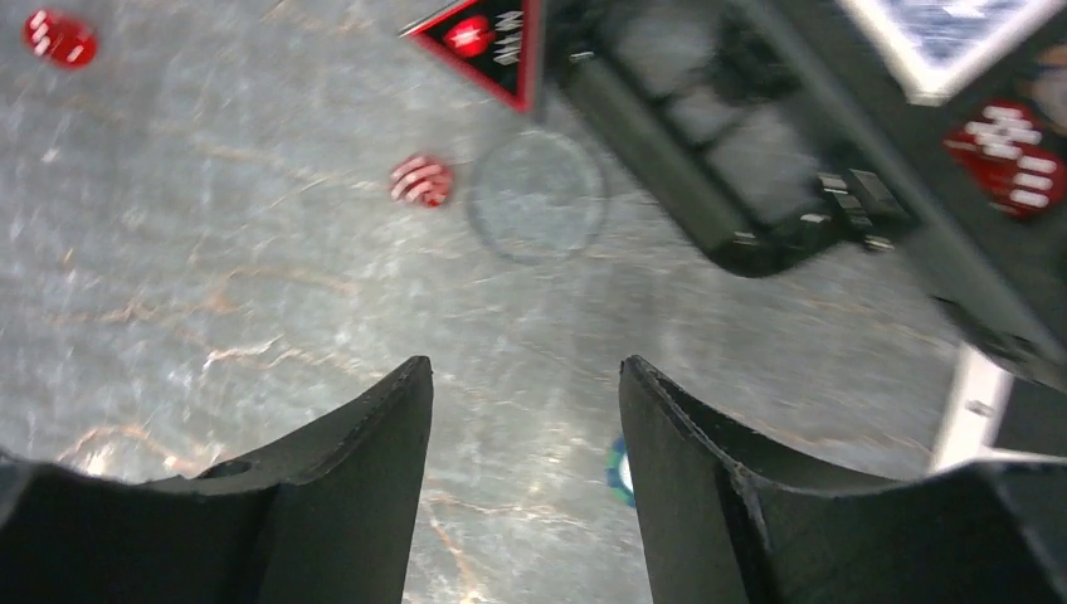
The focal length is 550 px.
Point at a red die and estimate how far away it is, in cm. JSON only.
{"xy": [1017, 170], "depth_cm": 17.5}
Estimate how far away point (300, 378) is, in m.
0.266
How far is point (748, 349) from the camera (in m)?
0.241
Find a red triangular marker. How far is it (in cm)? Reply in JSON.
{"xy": [480, 34], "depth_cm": 22.4}
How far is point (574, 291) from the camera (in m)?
0.245
